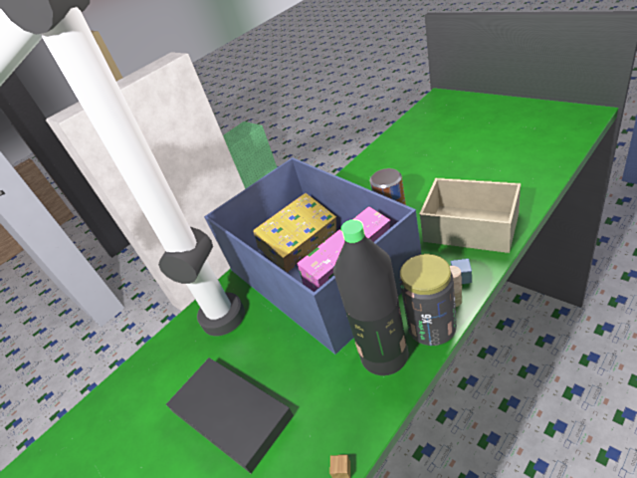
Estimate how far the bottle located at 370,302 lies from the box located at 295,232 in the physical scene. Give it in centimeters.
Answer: about 39.6 centimeters
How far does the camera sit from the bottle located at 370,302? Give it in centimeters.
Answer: about 67.5 centimeters
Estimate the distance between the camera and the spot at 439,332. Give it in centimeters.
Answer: about 79.3 centimeters
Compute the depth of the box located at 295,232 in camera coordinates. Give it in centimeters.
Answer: about 103.3 centimeters
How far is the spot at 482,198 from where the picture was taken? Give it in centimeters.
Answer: about 103.5 centimeters
